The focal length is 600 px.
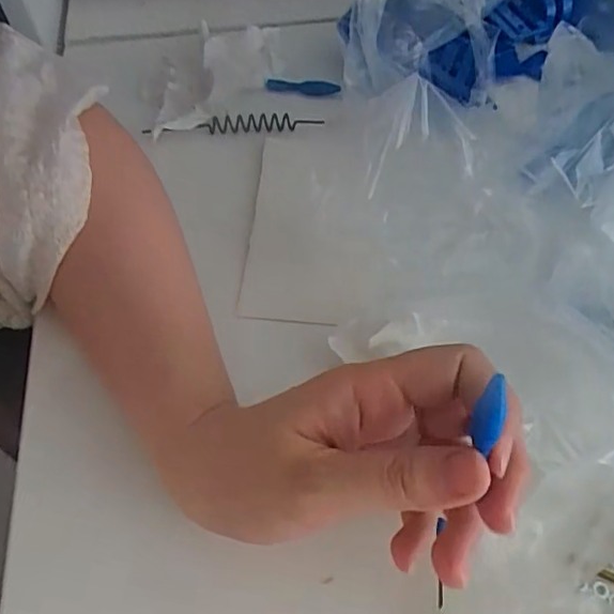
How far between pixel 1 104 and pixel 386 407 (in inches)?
8.83

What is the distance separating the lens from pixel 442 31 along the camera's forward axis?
40.2 centimetres

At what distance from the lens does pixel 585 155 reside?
12.19 inches

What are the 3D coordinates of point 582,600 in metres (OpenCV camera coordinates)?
(0.113, 0.120, 0.244)

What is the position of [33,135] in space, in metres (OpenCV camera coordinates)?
(-0.126, -0.079, 0.274)

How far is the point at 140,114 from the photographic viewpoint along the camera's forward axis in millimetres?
414

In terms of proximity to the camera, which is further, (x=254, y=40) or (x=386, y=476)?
(x=254, y=40)

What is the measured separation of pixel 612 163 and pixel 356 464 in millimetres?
229

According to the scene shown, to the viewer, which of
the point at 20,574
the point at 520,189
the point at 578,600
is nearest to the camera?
the point at 578,600

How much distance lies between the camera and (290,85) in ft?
1.407

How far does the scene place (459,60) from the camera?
0.427 meters

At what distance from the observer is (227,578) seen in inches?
10.96

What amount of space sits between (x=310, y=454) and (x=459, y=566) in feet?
0.209

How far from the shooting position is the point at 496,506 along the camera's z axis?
7.73 inches

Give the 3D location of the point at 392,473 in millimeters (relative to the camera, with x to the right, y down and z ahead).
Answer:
(28, 54, 193)

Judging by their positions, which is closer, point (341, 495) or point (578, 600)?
point (341, 495)

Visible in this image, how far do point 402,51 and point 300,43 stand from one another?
11.5 cm

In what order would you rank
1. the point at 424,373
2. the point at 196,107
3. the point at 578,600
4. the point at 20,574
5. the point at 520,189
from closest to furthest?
1. the point at 424,373
2. the point at 578,600
3. the point at 20,574
4. the point at 520,189
5. the point at 196,107

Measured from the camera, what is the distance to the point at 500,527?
199 mm

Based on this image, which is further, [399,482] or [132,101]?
[132,101]

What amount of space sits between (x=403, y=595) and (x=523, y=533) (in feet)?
0.187

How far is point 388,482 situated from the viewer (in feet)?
0.633
